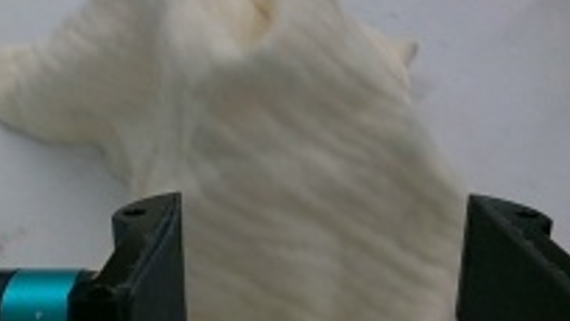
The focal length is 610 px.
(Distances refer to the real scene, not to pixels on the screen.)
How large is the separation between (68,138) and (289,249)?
0.385 ft

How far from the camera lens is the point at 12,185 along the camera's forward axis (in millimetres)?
228

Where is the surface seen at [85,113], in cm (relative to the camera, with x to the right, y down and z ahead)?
(-7.7, -1.8, 23.4)

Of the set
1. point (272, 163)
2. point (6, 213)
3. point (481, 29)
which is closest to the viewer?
point (272, 163)

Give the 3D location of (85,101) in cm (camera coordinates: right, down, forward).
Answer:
(-7.6, -2.2, 23.0)

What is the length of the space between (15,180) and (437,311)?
16.2 cm

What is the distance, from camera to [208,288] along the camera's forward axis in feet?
0.580

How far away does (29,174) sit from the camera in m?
0.232

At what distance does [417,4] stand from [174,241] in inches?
10.93

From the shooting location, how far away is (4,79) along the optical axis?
0.258 meters

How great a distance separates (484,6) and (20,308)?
321 millimetres

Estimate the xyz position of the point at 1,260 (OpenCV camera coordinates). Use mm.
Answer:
(-98, 35, 204)

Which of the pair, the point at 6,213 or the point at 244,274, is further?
the point at 6,213

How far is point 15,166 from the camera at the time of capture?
9.24 inches

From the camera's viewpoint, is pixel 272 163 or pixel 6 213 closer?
pixel 272 163

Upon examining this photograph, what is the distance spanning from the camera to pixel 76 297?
0.073 meters

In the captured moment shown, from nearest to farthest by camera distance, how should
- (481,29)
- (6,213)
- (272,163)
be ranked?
(272,163)
(6,213)
(481,29)

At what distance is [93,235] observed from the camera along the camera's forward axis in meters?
0.215

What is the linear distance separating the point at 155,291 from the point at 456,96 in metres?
0.232

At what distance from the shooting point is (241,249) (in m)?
0.174

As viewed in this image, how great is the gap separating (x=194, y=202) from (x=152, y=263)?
94 millimetres

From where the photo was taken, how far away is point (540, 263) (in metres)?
0.080
